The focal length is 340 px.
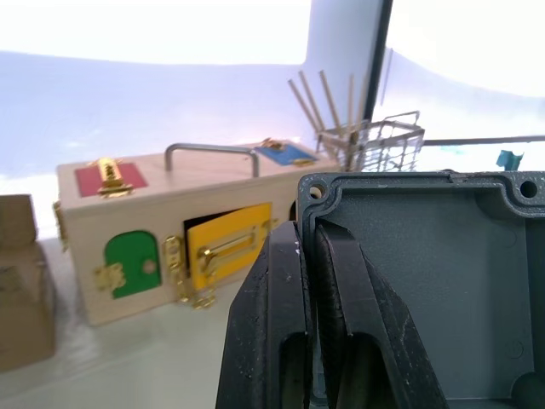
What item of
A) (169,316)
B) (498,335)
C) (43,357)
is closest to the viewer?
(498,335)

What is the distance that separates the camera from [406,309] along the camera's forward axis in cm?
6.5

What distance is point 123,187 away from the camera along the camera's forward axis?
31.6 centimetres

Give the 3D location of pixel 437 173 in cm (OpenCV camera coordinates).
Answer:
(4.8, -0.9, 9.7)

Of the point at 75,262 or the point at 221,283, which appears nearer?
the point at 75,262

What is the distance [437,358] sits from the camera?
0.105 m

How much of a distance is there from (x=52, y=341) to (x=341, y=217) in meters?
0.315

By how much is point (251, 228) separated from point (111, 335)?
0.174m

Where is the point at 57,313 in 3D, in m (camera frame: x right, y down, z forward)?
(-0.226, 0.116, 0.348)

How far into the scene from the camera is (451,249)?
10.7cm

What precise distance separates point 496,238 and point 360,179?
2.01 inches

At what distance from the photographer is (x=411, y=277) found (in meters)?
0.106

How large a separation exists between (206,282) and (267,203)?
0.106 m

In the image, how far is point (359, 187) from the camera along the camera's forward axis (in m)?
0.096

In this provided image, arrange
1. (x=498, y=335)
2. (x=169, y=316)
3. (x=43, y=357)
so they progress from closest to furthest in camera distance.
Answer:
(x=498, y=335)
(x=43, y=357)
(x=169, y=316)

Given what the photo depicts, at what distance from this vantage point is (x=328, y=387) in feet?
0.230

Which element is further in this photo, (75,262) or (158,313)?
(158,313)

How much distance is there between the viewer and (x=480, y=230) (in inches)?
4.22

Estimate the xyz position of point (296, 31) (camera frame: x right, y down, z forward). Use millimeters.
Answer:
(56, -400, 779)

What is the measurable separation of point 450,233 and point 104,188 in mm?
298

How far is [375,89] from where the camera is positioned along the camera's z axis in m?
1.015

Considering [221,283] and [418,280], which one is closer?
[418,280]
